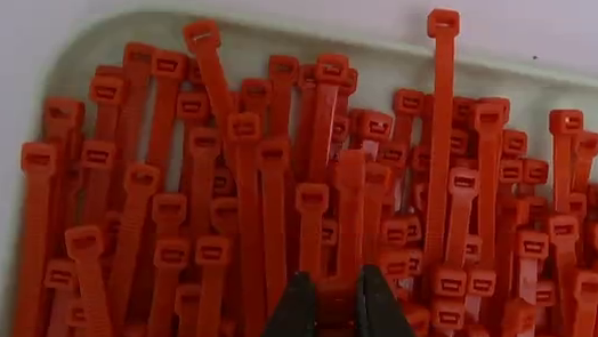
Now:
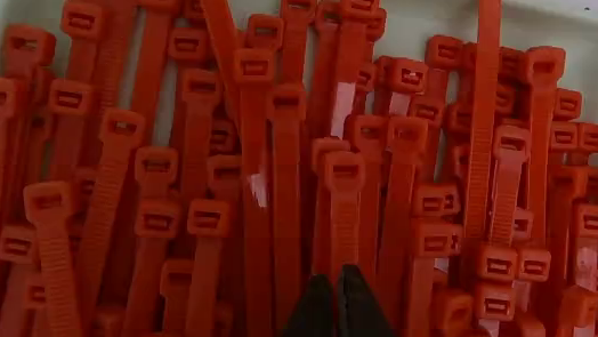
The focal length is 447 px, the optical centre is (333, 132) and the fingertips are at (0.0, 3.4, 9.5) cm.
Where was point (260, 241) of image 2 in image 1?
[255, 269]
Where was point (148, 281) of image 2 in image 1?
[165, 304]
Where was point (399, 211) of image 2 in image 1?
[369, 241]
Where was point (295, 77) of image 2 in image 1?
[281, 130]
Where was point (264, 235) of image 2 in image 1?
[258, 264]
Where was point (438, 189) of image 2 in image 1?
[402, 221]
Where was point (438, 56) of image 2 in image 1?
[403, 106]
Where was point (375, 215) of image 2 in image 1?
[348, 245]
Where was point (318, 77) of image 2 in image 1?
[301, 128]
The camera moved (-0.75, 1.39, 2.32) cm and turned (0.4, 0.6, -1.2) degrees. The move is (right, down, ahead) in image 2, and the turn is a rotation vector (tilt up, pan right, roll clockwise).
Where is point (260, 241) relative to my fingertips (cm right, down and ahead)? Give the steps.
Same point in image 1: (255, 269)
Lens distortion: small
With the camera's turn undone = (255, 269) rotated by (-0.4, -0.6, 1.2) degrees = (247, 271)
Disparity in y = 271 - 241 = 30 px
Pixels from centre = 271 - 132 = 139 px
Depth = (focal length * move down - pixels from centre * move ahead) / disparity = (447 * 1.39 - 139 * 2.32) / 30 = (621.33 - 322.48) / 30 = 298.85 / 30 = 10.0 cm
Right of the camera = (x - centre x) * depth / focal length = (260 - 333) * 10.0 / 447 = -1.6 cm
Down from the camera = (y - centre y) * depth / focal length = (241 - 132) * 10.0 / 447 = 2.4 cm
Offset = (right, down, depth) - fingertips = (-1.6, 2.4, 10.0) - (0.0, 3.4, 9.5) = (-1.6, -1.0, 0.5) cm
Between the fingers? maybe
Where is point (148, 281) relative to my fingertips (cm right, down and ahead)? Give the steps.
Same point in image 1: (165, 304)
Lens distortion: small
With the camera's turn undone = (165, 304) rotated by (-0.4, -0.6, 1.2) degrees = (156, 305)
Disparity in y = 305 - 281 = 24 px
Pixels from centre = 305 - 132 = 173 px
Depth = (focal length * move down - pixels from centre * move ahead) / disparity = (447 * 1.39 - 173 * 2.32) / 24 = (621.33 - 401.36) / 24 = 219.97 / 24 = 9.2 cm
Right of the camera = (x - centre x) * depth / focal length = (148 - 333) * 9.2 / 447 = -3.8 cm
Down from the camera = (y - centre y) * depth / focal length = (281 - 132) * 9.2 / 447 = 3.1 cm
Offset = (right, down, depth) - fingertips = (-3.8, 3.1, 9.2) - (0.0, 3.4, 9.5) = (-3.8, -0.3, -0.3) cm
Between the fingers? maybe
